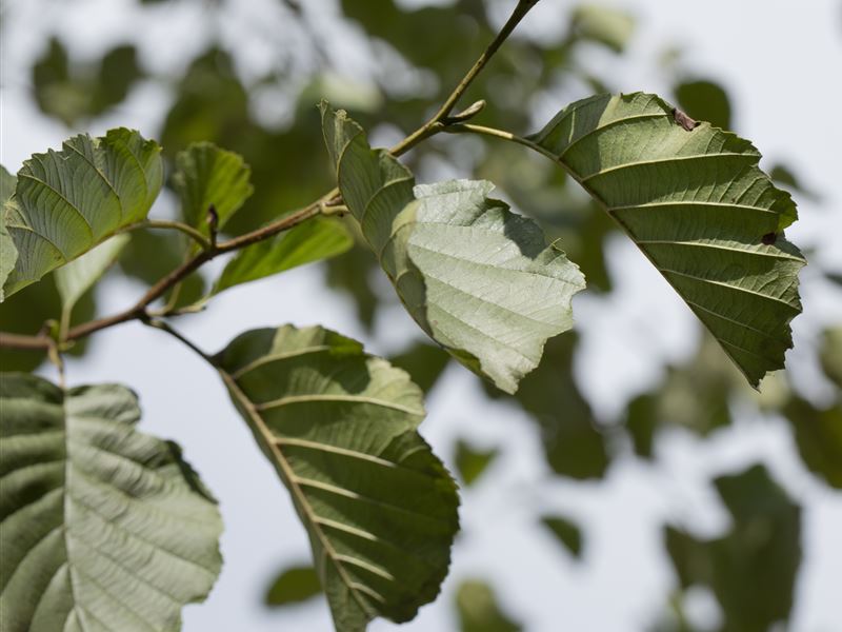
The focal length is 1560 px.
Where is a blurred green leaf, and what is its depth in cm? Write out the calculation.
Position in the image: (286, 252)
Edges: (213, 289), (346, 230)
Span in pixels = √((346 - 213)² + (289 - 230)²) = 145 px
Real span ≈ 3.4 cm
Distance = focal length · real span / span in pixels = 1560 · 3.4 / 145 = 36.6 cm
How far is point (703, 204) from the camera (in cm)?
30.1
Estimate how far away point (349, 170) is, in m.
0.290
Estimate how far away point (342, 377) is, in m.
0.337
